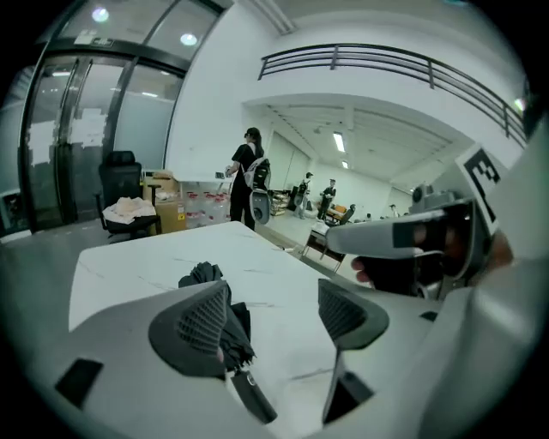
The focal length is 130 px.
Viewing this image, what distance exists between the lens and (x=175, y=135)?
1.497 meters

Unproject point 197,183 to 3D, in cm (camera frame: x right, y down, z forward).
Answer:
(-119.9, -54.5, 183.6)

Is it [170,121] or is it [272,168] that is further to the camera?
[272,168]

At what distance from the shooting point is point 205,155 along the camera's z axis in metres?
2.044

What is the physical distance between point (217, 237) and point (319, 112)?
3073 millimetres

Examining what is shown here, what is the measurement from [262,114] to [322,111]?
1.376 metres

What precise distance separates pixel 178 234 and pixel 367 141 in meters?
3.919

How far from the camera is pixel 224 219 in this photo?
2.001 meters

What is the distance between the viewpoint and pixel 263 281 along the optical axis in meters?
0.366

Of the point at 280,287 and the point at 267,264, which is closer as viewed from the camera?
the point at 280,287

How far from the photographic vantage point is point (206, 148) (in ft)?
6.562

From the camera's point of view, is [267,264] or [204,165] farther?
[204,165]

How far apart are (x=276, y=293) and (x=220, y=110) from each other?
2.802m

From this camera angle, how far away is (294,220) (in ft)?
13.582

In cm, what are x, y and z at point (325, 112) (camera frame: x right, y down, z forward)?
(105.7, -216.0, 209.8)

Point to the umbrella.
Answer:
[208, 279]

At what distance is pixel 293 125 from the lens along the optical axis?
10.647 feet

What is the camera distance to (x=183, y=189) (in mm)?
1622
